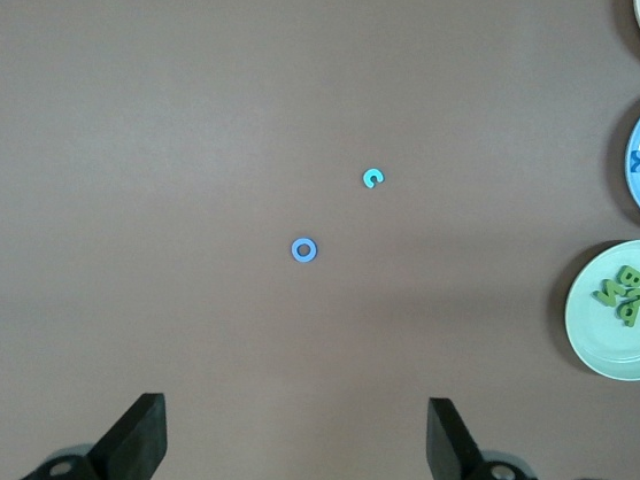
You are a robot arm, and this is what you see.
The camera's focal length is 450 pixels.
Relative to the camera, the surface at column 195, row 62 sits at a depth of 57.7 centimeters.
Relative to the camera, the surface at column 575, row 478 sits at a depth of 64.8 centimeters.
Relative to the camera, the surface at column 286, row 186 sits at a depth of 59.7 centimeters.
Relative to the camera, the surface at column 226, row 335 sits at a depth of 62.3 centimeters.
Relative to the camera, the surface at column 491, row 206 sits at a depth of 59.9 centimeters.
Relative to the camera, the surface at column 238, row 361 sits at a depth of 62.8 centimeters.
